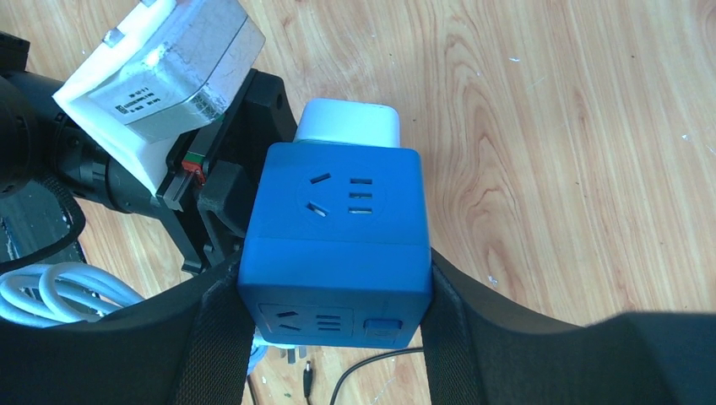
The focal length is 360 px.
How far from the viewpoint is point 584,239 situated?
0.874 feet

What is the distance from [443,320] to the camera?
0.322ft

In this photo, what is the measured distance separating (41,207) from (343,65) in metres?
0.316

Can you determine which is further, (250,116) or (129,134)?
(250,116)

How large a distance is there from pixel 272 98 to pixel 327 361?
0.239 m

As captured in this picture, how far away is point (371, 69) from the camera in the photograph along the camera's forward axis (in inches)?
10.86

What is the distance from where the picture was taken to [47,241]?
347 mm

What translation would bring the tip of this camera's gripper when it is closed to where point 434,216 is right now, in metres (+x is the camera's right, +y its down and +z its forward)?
(0.068, -0.007, 0.134)

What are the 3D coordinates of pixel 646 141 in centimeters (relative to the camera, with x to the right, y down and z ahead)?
(20.4, -4.1, 25.1)

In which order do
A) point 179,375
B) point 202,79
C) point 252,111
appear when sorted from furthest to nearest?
point 252,111 → point 202,79 → point 179,375

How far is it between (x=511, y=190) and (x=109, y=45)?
0.835 feet

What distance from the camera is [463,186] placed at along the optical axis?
276 mm

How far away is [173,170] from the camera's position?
14.5 cm

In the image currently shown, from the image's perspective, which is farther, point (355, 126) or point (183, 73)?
point (355, 126)

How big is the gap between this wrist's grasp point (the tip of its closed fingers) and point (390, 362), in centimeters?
19.8

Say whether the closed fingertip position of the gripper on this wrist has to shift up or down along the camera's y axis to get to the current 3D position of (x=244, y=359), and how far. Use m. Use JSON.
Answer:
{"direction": "down", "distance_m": 0.033}

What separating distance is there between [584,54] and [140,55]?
0.901ft

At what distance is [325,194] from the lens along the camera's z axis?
0.121m

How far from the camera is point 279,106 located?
176mm

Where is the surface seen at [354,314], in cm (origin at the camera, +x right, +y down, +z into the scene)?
(0.0, 3.7, 11.9)

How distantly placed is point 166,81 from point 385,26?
215mm

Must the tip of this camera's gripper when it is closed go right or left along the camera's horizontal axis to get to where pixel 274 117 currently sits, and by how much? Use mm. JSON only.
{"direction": "left", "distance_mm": 32}

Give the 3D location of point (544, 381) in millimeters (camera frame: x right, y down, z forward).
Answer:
(28, 27, 53)

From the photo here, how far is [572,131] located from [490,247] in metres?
0.102

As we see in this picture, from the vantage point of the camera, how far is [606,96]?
252 mm

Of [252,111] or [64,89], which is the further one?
[252,111]

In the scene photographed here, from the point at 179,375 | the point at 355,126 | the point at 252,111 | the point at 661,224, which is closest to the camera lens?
the point at 179,375
